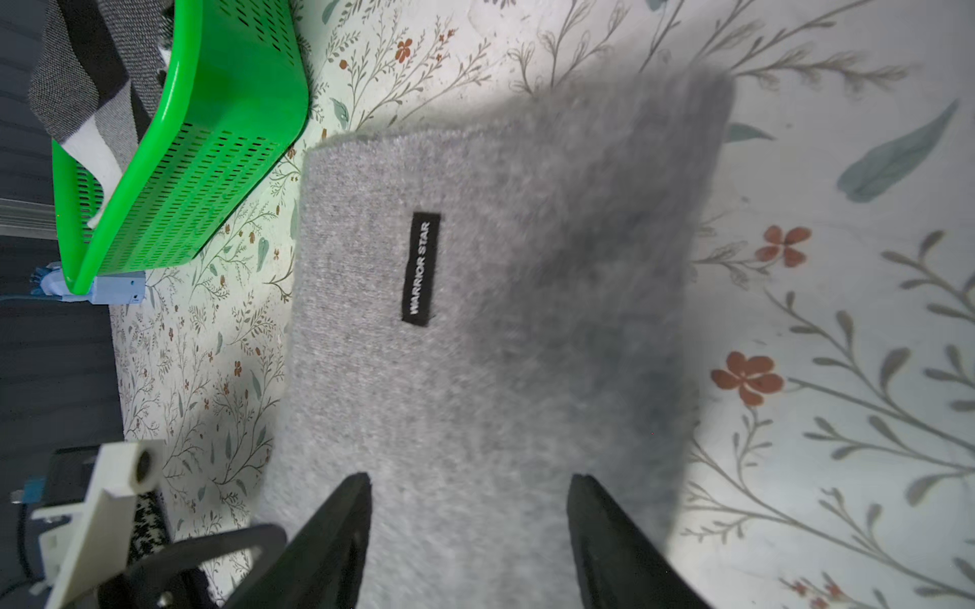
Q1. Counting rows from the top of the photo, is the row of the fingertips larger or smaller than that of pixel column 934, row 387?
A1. larger

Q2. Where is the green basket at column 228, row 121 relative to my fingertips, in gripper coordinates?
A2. left by 6.8 inches, up by 3.4 inches and forward by 7.8 inches

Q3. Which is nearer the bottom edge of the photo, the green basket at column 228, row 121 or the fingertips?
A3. the fingertips

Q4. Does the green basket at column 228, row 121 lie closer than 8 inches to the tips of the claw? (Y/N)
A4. N

